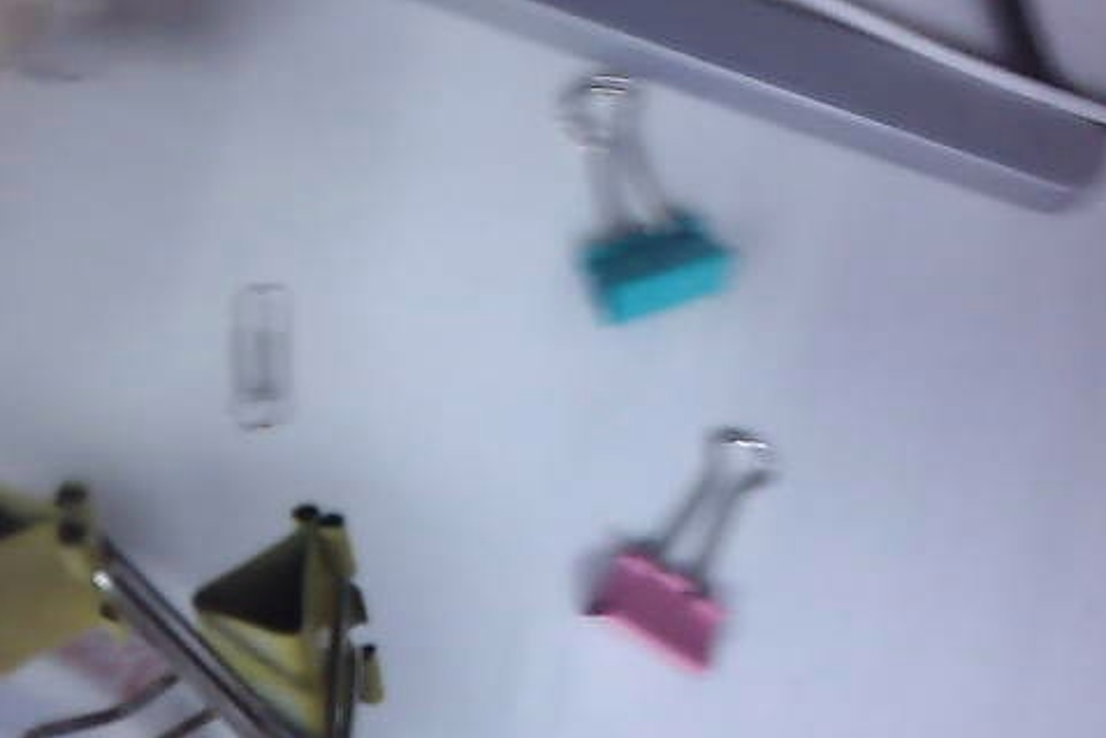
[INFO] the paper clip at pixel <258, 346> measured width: 0.5 inches
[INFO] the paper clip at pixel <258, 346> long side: 1.1 inches
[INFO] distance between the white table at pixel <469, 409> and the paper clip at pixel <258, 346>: 1.7 inches
